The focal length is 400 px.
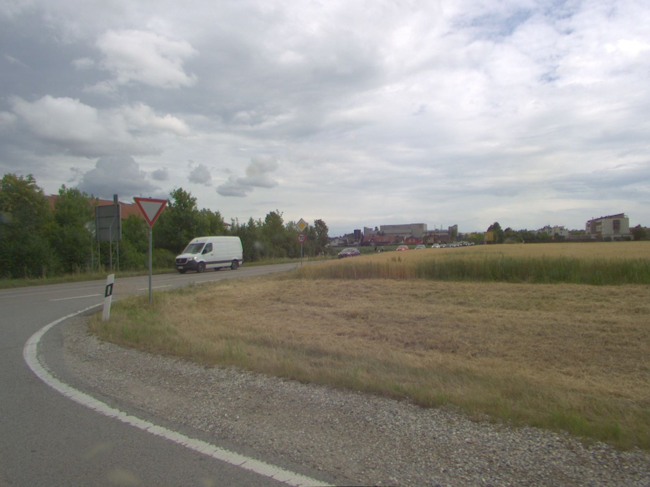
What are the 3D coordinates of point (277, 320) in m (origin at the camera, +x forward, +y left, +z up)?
(8.85, 1.03, -1.63)

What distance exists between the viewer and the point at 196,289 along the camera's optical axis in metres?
14.6

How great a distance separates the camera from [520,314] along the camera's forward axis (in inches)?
357

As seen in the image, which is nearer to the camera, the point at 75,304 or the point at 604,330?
the point at 604,330

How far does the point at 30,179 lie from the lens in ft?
103

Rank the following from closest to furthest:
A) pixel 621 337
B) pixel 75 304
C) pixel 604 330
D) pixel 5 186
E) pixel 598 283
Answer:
pixel 621 337 → pixel 604 330 → pixel 75 304 → pixel 598 283 → pixel 5 186

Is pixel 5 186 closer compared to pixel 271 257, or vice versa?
pixel 5 186

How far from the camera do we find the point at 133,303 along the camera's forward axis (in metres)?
10.1

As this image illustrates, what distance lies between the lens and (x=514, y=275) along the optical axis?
16.0m

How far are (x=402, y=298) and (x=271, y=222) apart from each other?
49.7 metres

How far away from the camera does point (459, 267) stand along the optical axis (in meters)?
17.2

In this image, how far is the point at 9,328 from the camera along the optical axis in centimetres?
816

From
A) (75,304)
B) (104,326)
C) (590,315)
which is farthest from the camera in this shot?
(75,304)

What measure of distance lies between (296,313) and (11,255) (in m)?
28.0

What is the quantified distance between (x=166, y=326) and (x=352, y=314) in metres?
3.86

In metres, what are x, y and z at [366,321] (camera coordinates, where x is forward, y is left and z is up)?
(8.46, -0.89, -1.61)

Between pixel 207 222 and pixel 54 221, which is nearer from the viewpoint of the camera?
pixel 54 221

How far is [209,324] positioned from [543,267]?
44.6 feet

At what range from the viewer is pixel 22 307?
11.0 metres

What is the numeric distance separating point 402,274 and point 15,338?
13.6 metres

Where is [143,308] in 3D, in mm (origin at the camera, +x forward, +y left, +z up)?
(10029, 4419, -1530)

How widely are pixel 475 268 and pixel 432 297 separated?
239 inches

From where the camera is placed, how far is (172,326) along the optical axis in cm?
790
